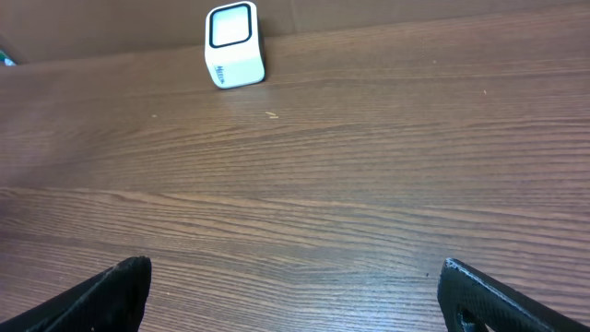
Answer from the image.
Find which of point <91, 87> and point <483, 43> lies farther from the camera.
Point <91, 87>
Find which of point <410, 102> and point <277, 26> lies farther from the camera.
Point <277, 26>
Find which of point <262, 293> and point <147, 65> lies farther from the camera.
Point <147, 65>
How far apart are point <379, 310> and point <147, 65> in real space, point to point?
0.629 meters
